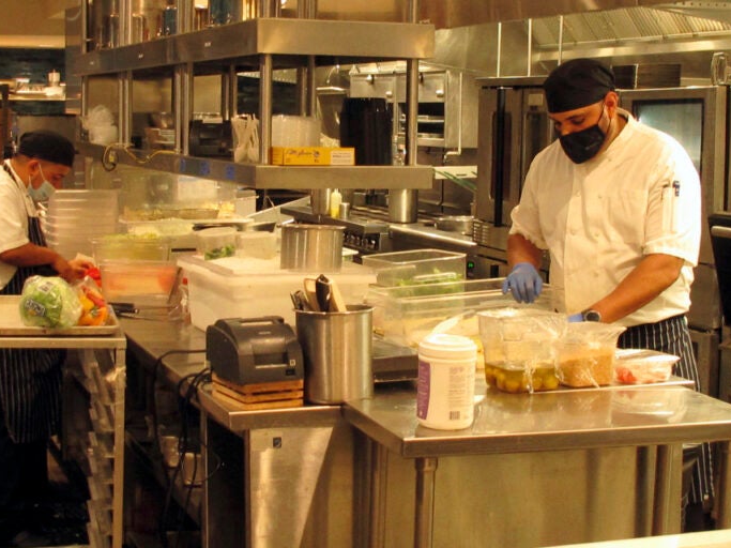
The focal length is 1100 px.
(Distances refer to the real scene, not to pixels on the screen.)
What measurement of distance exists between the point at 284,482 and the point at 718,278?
2.68m

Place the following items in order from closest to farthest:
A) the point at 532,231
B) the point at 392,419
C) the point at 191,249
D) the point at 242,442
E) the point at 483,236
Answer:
the point at 392,419 < the point at 242,442 < the point at 532,231 < the point at 191,249 < the point at 483,236

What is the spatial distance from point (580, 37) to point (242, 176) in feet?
15.2

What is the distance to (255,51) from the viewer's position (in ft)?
10.7

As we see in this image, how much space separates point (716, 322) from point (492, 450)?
2.77 m

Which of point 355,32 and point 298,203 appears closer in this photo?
point 355,32

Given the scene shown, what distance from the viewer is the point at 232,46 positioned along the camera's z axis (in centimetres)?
347

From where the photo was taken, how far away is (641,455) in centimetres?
296

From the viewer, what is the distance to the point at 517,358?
9.41 feet

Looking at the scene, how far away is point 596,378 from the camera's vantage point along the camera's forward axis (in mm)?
2974

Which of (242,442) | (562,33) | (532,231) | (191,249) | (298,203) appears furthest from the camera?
(298,203)

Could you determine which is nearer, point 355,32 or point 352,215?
point 355,32

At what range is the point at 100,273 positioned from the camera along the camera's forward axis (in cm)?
457

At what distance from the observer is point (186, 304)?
4.19 metres

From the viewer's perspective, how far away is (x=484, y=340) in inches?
114

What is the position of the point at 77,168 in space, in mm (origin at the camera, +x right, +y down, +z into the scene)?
(-1755, -643, 6687)

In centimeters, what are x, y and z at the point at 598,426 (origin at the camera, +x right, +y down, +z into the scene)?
(55, 36, 261)

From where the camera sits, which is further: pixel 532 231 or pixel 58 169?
pixel 58 169

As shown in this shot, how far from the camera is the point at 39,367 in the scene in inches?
177

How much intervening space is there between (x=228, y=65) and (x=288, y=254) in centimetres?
168

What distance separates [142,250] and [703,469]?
236 cm

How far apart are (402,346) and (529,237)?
1024 mm

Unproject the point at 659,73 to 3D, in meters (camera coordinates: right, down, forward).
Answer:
(1.44, -0.98, 5.39)
